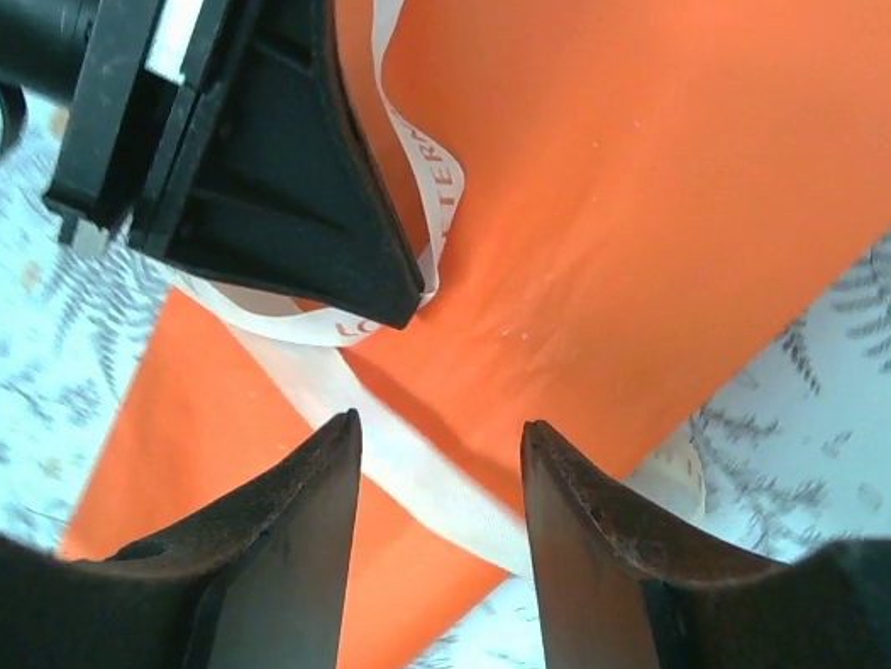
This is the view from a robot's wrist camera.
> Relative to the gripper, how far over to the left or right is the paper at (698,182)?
75 millimeters right
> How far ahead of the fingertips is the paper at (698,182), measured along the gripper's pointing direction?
~81 millimeters
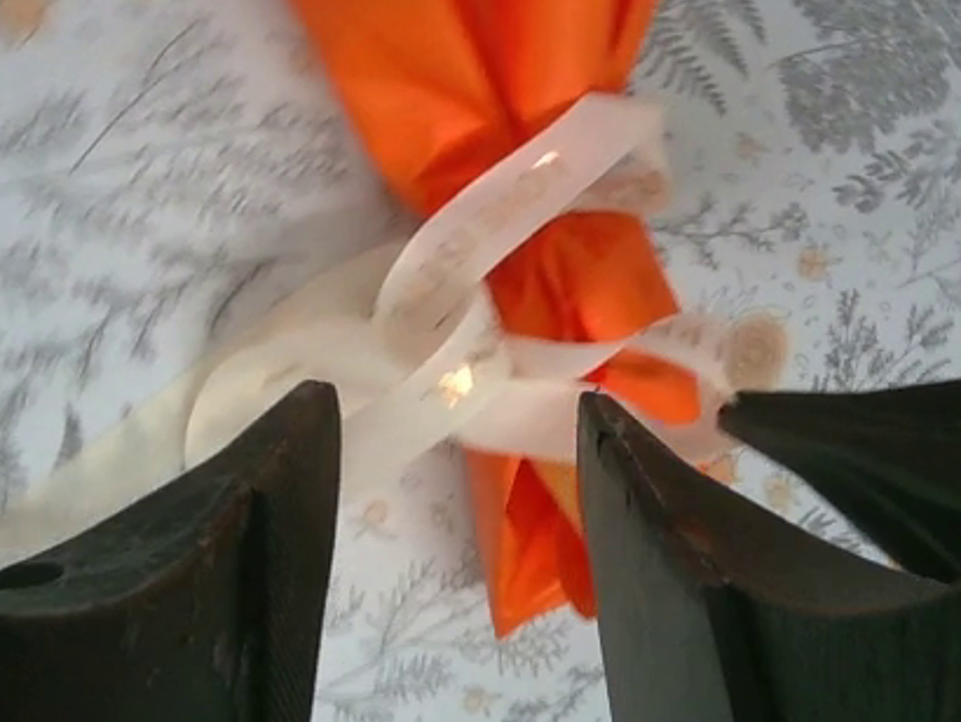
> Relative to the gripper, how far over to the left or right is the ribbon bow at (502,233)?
14 millimeters right
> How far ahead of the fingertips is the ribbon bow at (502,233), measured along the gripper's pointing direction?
~116 millimeters
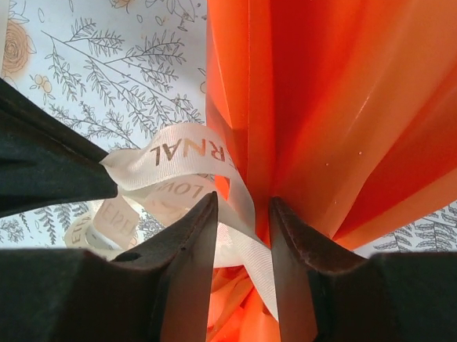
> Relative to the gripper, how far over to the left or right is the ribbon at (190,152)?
21 millimeters left
